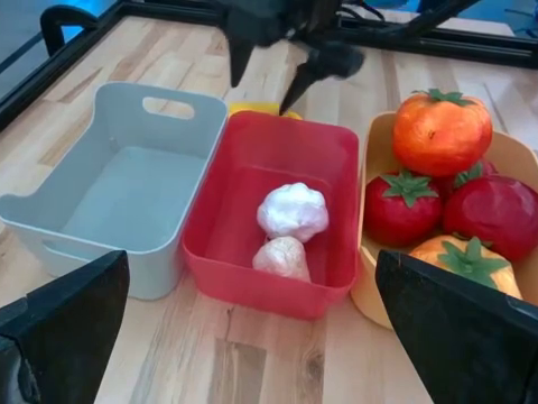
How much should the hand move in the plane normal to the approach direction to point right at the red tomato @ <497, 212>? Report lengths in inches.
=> Move the gripper 7.6in to the right and 1.5in down.
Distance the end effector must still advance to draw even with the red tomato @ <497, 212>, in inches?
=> Something like 5.9in.
